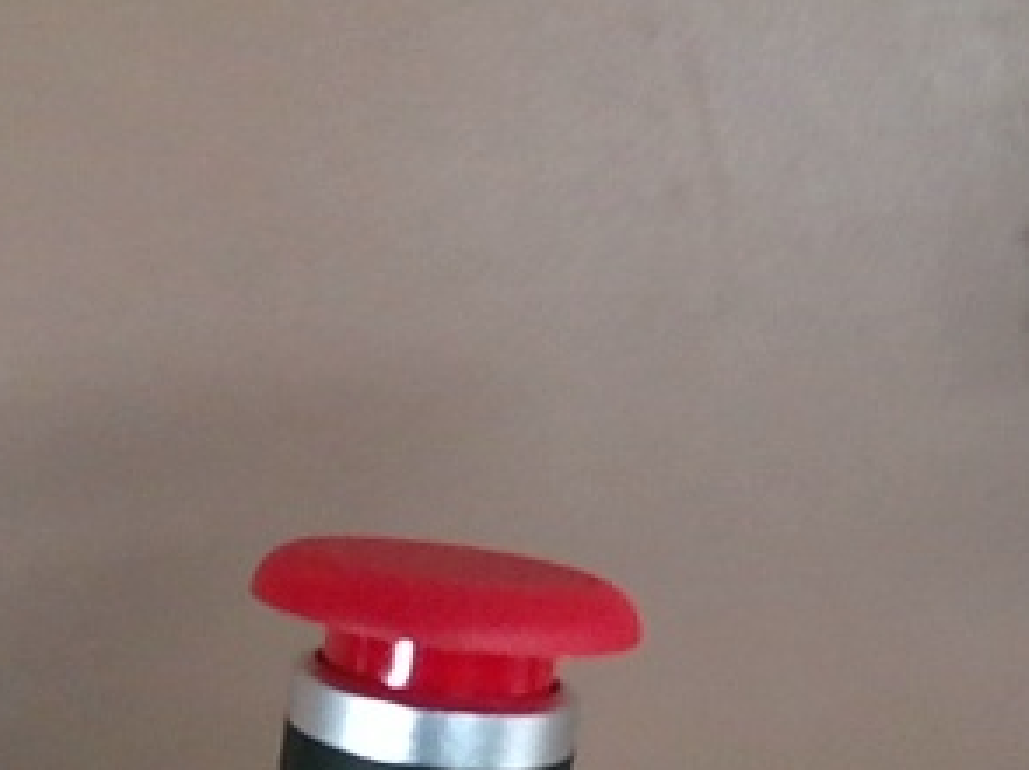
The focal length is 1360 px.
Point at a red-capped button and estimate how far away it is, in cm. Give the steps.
Pixel: (432, 621)
Opposite edges: (286, 610), (634, 642)
Span in the image = sqrt((634 - 286)^2 + (642 - 610)^2) = 349 px
Real span ≈ 3.4 cm
Distance = focal length * real span / span in the image = 1360 * 3.4 / 349 = 13.2 cm
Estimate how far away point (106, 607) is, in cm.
39.3
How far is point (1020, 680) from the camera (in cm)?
40.8
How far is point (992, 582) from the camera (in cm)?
40.1
